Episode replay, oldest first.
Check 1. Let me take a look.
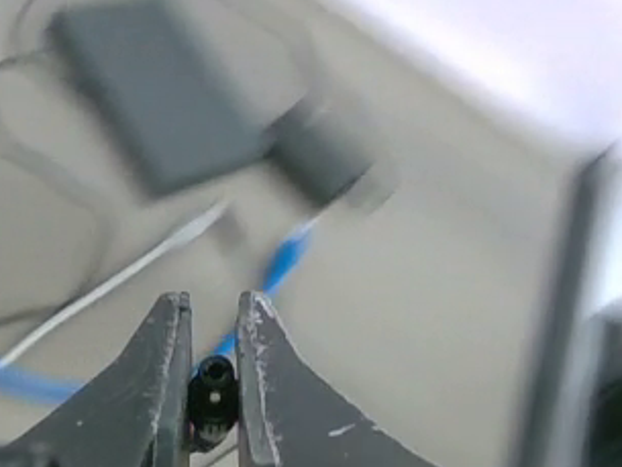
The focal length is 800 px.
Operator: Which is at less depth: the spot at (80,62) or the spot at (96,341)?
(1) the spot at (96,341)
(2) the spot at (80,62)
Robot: (1) the spot at (96,341)
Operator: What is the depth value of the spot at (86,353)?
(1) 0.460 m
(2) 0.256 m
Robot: (1) 0.460 m
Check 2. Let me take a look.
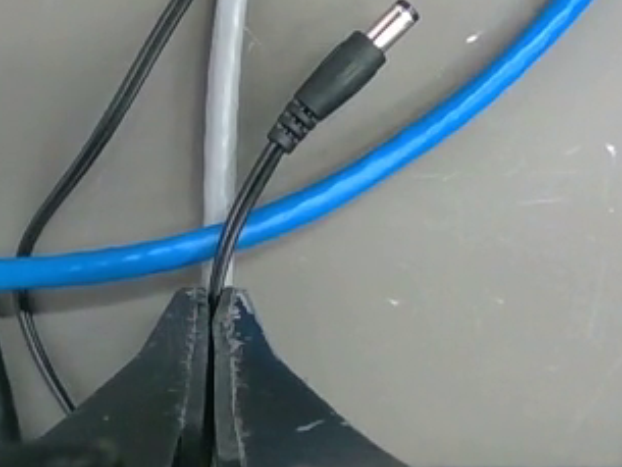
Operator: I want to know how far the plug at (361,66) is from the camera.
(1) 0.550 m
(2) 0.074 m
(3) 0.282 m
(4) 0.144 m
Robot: (4) 0.144 m
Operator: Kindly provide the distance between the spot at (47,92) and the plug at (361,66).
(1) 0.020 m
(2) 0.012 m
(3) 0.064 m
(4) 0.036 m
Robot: (3) 0.064 m
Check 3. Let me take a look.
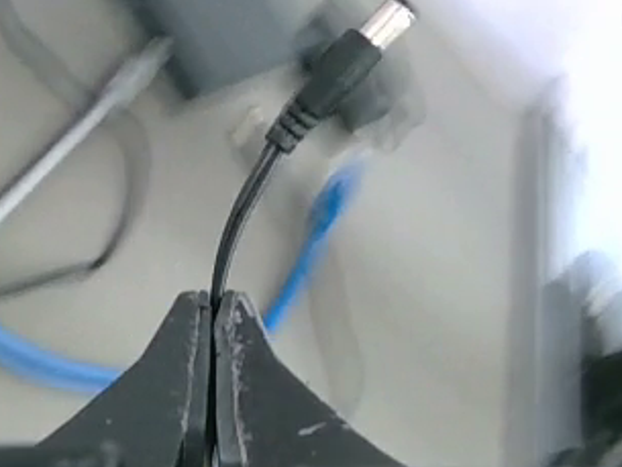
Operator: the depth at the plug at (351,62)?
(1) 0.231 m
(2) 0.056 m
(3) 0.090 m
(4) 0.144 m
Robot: (4) 0.144 m
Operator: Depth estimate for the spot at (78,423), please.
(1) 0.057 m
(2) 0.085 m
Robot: (2) 0.085 m
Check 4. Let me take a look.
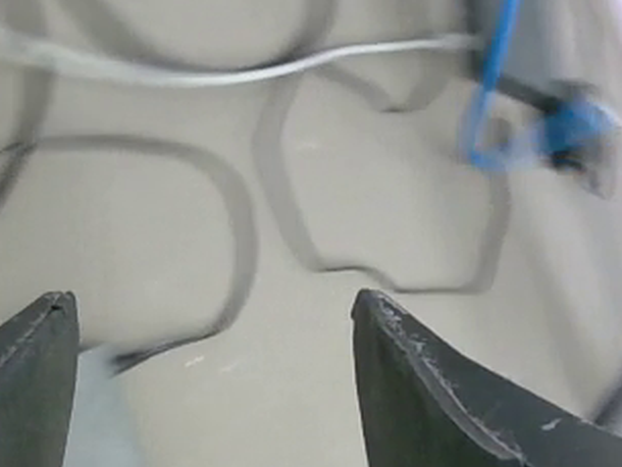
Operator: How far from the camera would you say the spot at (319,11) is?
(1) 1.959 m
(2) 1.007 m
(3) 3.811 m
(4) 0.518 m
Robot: (4) 0.518 m
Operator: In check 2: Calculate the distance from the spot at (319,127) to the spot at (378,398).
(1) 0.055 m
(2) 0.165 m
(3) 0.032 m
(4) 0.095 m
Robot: (1) 0.055 m
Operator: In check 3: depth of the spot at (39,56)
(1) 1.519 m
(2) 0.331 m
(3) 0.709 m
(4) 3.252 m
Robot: (2) 0.331 m
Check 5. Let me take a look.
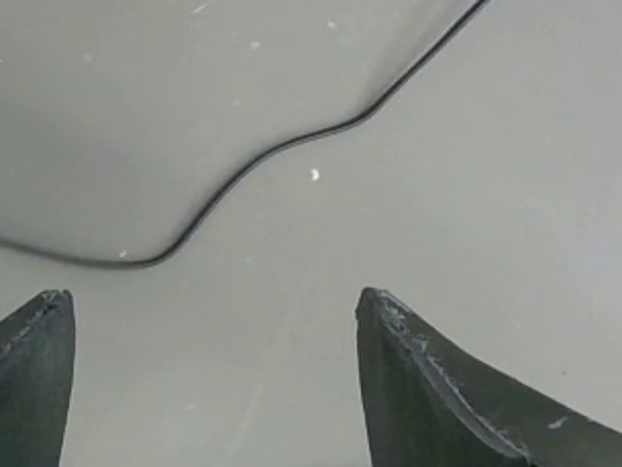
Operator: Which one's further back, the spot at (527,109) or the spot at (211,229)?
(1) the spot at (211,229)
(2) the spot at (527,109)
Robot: (2) the spot at (527,109)
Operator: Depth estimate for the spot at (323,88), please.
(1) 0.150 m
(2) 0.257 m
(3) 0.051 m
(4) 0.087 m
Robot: (2) 0.257 m
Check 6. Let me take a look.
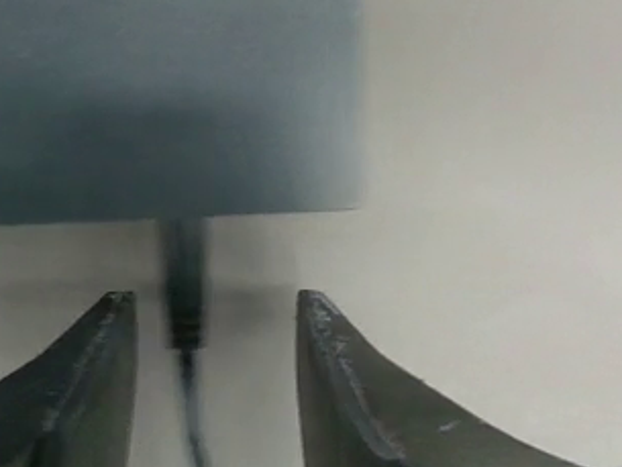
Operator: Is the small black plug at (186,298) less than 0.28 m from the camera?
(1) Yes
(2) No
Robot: (1) Yes
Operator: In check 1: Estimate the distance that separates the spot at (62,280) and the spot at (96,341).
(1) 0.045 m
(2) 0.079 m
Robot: (1) 0.045 m
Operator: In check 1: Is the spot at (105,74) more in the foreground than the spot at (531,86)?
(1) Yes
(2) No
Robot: (1) Yes
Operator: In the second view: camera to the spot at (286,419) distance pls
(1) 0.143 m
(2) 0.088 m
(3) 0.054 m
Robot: (2) 0.088 m
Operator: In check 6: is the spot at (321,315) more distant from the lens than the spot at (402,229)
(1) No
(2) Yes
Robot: (1) No
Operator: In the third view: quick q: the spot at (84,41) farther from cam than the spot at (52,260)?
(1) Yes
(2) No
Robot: (1) Yes
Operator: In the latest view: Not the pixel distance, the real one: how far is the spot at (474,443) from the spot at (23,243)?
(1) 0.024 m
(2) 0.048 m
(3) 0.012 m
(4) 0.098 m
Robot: (4) 0.098 m
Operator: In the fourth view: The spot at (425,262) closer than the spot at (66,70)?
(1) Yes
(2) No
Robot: (2) No
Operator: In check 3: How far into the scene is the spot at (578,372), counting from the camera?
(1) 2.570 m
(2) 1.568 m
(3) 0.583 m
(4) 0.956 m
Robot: (3) 0.583 m
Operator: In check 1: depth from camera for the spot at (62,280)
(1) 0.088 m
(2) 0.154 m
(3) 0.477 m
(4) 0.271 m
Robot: (3) 0.477 m
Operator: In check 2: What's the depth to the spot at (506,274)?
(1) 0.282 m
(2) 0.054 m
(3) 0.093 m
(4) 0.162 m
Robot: (4) 0.162 m
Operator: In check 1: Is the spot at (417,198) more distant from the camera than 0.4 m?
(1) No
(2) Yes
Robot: (2) Yes
